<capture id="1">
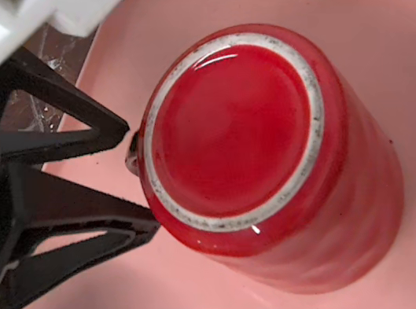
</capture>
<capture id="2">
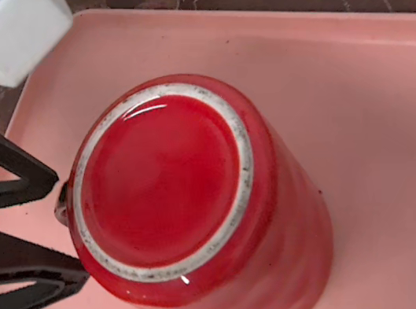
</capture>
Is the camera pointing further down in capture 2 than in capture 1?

no

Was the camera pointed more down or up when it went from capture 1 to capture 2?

up

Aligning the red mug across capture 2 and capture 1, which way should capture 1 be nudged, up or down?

down

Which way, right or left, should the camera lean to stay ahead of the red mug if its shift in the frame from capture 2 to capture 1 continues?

right

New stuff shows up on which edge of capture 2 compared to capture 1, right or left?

right

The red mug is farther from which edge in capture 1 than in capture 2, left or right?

left

